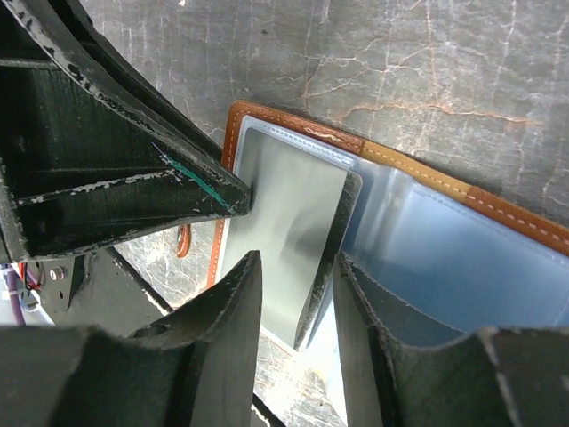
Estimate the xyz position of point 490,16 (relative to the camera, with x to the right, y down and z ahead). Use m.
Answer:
(0.061, -0.058, 0.110)

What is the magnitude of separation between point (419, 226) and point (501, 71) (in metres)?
0.05

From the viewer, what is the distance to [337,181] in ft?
0.47

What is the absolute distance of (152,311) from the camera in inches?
9.76

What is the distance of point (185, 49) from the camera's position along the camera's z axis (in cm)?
18.9

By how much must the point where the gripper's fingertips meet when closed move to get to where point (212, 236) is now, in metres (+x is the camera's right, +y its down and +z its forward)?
(-0.042, -0.005, 0.052)

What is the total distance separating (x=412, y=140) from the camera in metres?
0.13

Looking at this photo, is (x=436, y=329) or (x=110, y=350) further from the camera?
(x=436, y=329)

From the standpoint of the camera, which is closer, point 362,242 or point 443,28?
point 443,28

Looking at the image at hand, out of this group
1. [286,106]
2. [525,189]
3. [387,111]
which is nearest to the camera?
[525,189]

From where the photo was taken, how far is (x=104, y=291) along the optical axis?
10.99 inches

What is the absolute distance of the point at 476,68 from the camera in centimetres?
11.5

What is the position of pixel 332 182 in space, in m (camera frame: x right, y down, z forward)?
(0.018, -0.012, 0.144)

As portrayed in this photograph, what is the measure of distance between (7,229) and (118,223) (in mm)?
34

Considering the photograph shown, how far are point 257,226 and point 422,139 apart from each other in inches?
3.08

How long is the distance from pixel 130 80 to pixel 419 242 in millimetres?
117

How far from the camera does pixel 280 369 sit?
0.619ft

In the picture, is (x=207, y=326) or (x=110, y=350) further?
(x=207, y=326)

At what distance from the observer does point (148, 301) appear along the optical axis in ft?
0.81

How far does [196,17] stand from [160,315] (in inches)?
6.77

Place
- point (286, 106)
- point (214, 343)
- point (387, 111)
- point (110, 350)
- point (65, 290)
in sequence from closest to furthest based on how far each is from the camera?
1. point (110, 350)
2. point (214, 343)
3. point (387, 111)
4. point (286, 106)
5. point (65, 290)

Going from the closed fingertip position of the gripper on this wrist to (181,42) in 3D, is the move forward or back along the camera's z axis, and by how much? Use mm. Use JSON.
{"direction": "forward", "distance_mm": 41}

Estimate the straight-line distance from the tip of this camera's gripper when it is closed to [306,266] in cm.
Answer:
0.9

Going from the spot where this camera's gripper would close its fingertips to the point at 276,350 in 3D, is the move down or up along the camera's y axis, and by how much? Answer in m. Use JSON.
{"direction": "down", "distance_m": 0.050}

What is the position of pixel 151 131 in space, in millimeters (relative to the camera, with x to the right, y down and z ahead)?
(-43, -27, 126)

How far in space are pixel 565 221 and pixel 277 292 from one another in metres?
0.11

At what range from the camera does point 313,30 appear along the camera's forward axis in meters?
0.15
